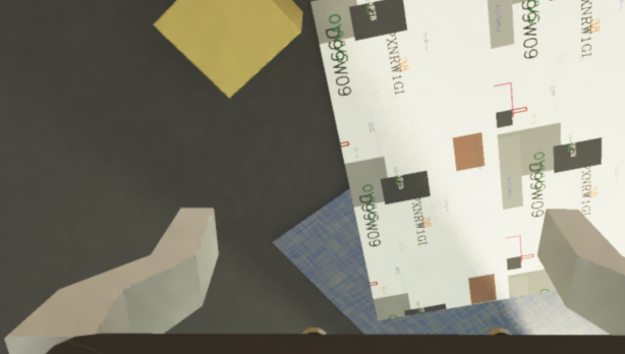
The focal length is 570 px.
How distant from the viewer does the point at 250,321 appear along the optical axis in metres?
0.381

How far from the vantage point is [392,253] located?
0.353 meters

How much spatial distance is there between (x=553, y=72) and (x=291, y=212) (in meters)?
0.166

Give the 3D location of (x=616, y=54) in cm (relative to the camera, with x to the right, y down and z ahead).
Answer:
(16.0, -6.5, 29.5)

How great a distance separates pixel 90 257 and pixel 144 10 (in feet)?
0.523

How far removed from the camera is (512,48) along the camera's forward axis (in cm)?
29.4

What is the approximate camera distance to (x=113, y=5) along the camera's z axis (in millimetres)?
288

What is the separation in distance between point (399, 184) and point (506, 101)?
0.075m

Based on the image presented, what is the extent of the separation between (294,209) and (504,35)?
152 millimetres

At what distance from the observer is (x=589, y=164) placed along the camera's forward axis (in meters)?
0.324

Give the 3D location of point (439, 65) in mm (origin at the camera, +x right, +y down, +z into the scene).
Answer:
(67, -59, 298)

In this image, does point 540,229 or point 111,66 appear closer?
point 111,66

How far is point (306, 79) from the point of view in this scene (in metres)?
0.305

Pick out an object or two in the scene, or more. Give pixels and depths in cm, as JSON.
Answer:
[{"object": "cube", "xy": [232, 19], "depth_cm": 24.6}]

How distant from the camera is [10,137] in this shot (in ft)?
1.052

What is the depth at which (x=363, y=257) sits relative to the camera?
0.355 m

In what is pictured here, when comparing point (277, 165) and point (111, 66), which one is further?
point (277, 165)
